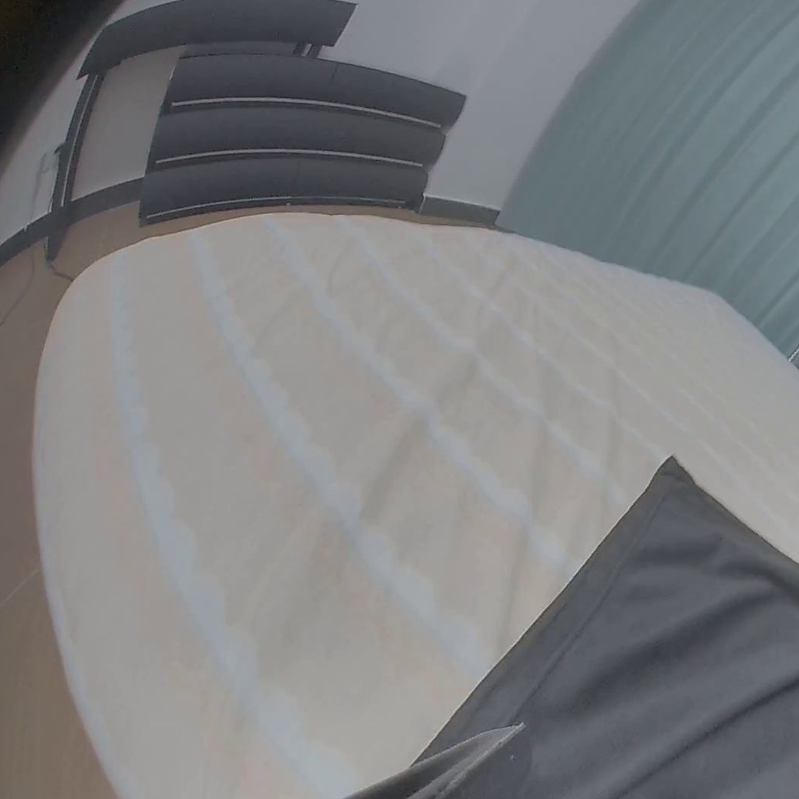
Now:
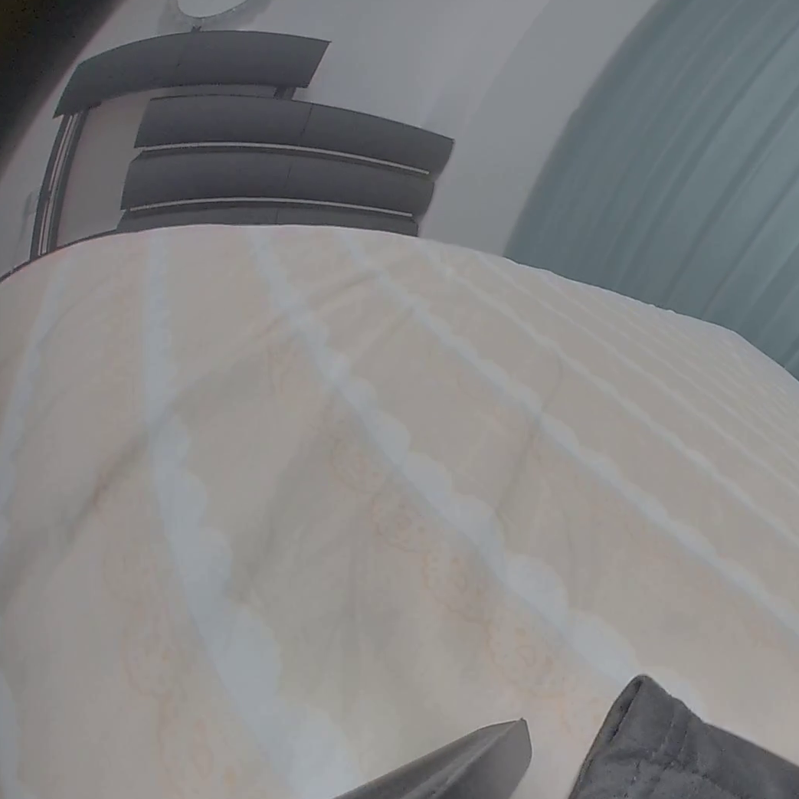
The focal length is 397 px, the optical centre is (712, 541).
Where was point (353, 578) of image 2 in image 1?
[579, 416]
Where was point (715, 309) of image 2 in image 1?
[702, 267]
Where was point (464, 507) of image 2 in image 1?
[603, 400]
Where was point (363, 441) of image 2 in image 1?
[559, 371]
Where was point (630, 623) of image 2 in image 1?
[663, 445]
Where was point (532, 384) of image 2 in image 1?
[606, 348]
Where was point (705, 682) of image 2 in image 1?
[689, 468]
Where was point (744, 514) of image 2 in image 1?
[709, 420]
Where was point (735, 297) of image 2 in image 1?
[721, 258]
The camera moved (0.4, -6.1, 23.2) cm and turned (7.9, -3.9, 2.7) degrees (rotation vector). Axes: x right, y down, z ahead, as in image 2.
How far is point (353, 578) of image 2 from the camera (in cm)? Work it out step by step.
Match in image 1: (579, 416)
Lens distortion: too large to triangulate
Depth by eye ~ 7.9 cm
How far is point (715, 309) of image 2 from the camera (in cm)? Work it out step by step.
Match in image 1: (702, 267)
Lens distortion: too large to triangulate
Depth by eye ~ 130.3 cm
